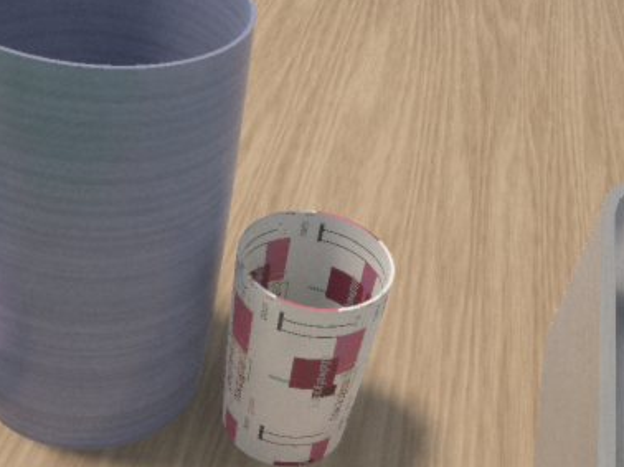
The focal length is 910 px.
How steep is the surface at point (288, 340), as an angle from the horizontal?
approx. 89°
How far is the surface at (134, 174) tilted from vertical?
approx. 0°
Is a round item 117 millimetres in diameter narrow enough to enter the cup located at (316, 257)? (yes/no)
no
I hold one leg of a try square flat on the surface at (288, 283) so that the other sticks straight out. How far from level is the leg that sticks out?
approx. 2°
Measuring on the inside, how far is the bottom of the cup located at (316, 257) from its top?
approx. 79 millimetres
